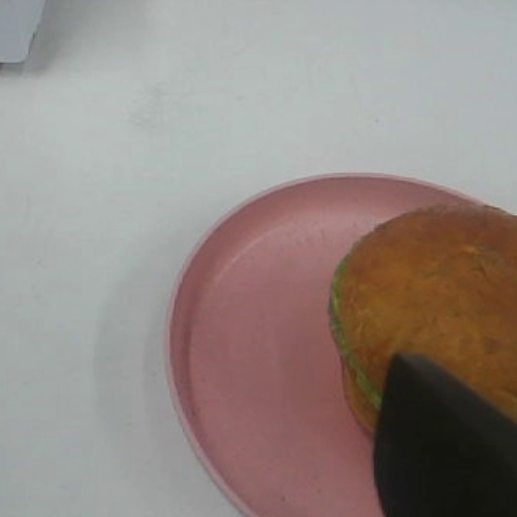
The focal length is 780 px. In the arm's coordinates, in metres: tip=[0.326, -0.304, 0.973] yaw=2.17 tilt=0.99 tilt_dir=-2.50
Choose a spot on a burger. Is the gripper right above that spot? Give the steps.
Burger: at (472, 310)
Going straight down, the gripper lands: below the image
Gap right in the image ≈ 0.107 m
Gap up in the image ≈ 0.087 m
Image right, in the arm's axes = (cos(yaw), sin(yaw)) = (cos(2.17), sin(2.17)) = (-0.564, 0.826)
Image up, in the arm's axes = (-sin(yaw), cos(yaw)) = (-0.826, -0.564)
Move = gap right * image right + gap up * image up = 0.107 * (-0.564, 0.826) + 0.087 * (-0.826, -0.564) = (-0.132, 0.039) m
Target = tip + move = (0.326, -0.304) + (-0.132, 0.039) = (0.194, -0.265) m
Distance to move = sqrt((-0.132)^2 + 0.039^2) = 0.138 m
Lined up (within 0.02 m)? 0.138 >= 0.02, so no
